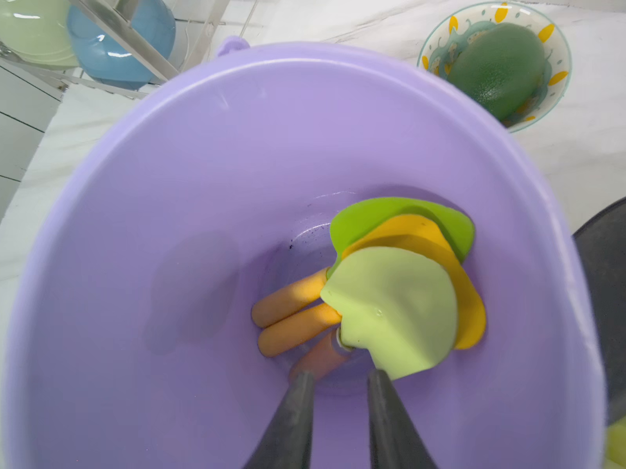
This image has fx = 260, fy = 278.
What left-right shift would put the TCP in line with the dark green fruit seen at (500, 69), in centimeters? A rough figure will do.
It comes to 13 cm right.

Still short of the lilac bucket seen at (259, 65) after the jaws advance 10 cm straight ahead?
no

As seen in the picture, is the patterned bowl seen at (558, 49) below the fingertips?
No.

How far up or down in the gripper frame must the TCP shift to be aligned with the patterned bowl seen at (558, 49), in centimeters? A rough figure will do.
It's 12 cm up.

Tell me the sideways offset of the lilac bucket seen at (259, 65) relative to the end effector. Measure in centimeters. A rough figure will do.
Something like 3 cm left.

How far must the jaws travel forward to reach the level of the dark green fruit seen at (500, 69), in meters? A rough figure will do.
Roughly 0.18 m ahead of the tips.

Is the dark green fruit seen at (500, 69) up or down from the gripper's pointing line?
Go up.

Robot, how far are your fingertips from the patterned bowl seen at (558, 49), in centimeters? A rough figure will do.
About 29 cm straight-line.

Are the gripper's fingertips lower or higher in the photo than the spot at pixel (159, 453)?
The gripper's fingertips are higher in the photo.

